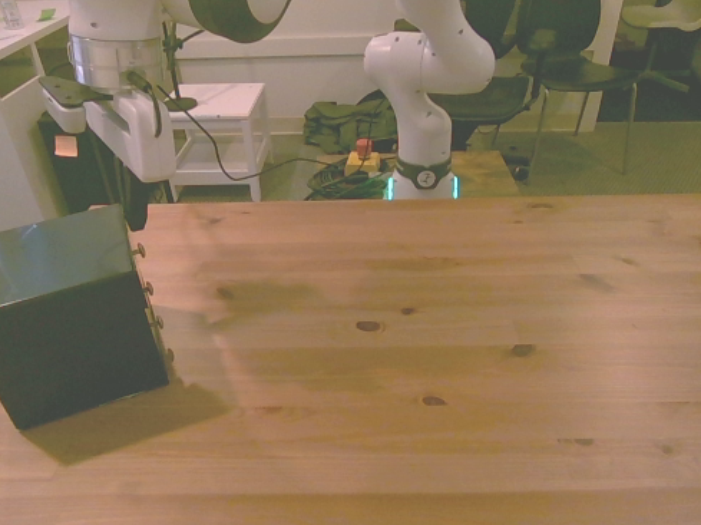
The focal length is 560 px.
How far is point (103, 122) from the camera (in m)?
0.608
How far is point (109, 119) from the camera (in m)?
0.588
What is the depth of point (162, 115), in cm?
53.3
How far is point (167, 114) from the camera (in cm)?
53.6
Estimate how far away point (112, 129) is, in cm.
58.7
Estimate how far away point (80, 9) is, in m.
0.517
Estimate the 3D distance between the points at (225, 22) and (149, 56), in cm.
8.7
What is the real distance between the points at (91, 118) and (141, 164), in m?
0.167
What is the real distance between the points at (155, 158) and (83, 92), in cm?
18.2
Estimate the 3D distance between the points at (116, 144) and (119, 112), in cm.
4.5
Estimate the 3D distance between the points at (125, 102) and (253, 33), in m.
0.140
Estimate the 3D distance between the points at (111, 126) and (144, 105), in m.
0.085
